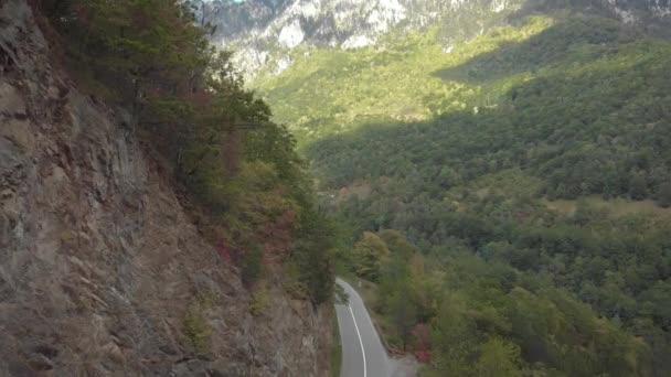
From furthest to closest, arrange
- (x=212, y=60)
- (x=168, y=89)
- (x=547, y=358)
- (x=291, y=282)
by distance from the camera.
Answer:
(x=547, y=358)
(x=291, y=282)
(x=212, y=60)
(x=168, y=89)

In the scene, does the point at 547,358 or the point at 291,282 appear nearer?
the point at 291,282

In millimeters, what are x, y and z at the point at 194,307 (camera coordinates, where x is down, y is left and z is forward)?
(3180, 3772, 13734)

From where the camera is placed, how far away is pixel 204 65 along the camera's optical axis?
14.6 meters

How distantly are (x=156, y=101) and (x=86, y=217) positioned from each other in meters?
4.02

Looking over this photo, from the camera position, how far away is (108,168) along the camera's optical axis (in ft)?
41.2

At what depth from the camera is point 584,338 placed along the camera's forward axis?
53.5 m

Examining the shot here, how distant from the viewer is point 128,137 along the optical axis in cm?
1387

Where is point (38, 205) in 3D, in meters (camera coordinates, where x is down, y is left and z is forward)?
(0.33, 5.72, 9.85)

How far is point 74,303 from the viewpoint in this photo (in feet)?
32.4

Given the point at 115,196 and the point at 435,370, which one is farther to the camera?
the point at 435,370

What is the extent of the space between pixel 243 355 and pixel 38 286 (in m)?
7.12

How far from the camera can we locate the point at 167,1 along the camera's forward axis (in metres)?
14.1

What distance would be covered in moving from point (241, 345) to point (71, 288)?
20.7ft

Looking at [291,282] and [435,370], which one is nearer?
[291,282]

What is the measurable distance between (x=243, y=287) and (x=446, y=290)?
128 ft

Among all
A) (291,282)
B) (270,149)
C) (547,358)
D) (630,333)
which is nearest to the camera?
(291,282)

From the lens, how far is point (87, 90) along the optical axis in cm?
1255

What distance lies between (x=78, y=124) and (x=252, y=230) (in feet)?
28.0

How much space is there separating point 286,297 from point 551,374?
26251 mm

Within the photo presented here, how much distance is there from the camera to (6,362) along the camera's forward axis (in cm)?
811

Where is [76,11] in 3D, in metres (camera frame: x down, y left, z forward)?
(-4.34, 6.33, 12.54)

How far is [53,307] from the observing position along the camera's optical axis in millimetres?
9367
